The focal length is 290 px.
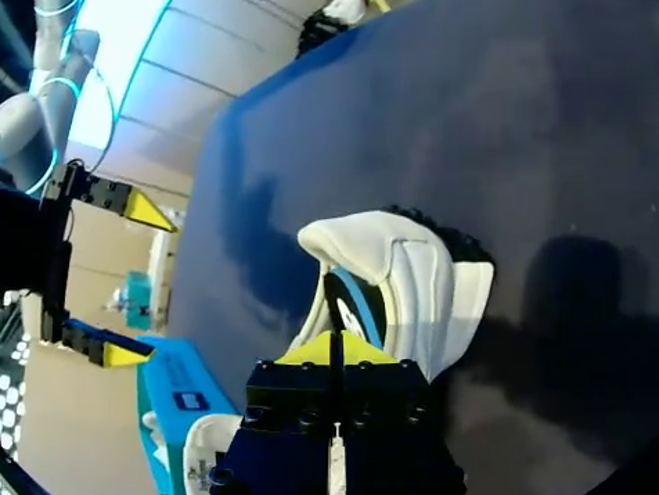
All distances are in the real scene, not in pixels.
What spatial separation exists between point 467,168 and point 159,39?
217.8 cm

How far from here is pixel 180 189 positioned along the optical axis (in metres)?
1.884

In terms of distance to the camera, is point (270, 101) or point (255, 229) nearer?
point (255, 229)

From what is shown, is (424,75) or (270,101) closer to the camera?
(424,75)

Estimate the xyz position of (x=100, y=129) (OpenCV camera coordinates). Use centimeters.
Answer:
(-132.9, -63.0, 119.7)

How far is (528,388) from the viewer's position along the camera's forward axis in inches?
5.71

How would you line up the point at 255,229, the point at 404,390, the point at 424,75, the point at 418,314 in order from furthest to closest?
the point at 255,229, the point at 424,75, the point at 418,314, the point at 404,390

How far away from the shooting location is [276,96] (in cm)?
51.1

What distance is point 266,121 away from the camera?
514 millimetres

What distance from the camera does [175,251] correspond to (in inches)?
70.36

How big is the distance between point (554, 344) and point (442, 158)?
172mm

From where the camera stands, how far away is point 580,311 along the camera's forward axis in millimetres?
129

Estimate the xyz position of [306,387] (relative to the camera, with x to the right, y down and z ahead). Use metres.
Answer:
(-0.007, 0.039, 0.076)

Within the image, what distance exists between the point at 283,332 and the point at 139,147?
1.884 metres

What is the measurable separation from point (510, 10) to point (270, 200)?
0.407 m

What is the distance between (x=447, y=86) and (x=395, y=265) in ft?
0.649

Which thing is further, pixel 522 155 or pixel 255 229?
pixel 255 229

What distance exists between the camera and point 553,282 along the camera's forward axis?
148 millimetres

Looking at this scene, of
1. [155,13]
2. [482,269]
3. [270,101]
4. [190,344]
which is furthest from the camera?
[155,13]

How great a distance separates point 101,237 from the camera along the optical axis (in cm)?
165.1

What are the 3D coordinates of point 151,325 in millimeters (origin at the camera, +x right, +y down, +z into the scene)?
(-1112, 510, 1555)

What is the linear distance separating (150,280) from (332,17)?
7.405ft

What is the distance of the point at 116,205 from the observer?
0.502ft
